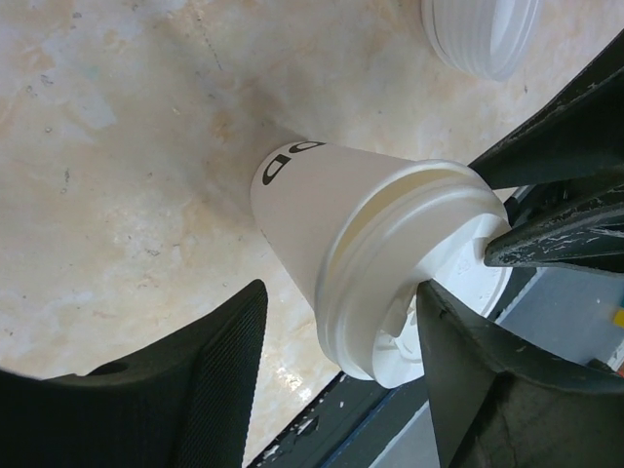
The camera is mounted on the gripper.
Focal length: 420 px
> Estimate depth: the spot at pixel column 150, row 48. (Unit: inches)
approx. 7.4 inches
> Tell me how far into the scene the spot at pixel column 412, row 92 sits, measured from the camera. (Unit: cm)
approx. 27.6 centimeters
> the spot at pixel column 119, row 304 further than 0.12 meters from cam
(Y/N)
Y
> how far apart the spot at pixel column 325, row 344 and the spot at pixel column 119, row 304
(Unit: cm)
approx. 12.4 centimeters
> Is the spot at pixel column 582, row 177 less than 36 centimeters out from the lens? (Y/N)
Y
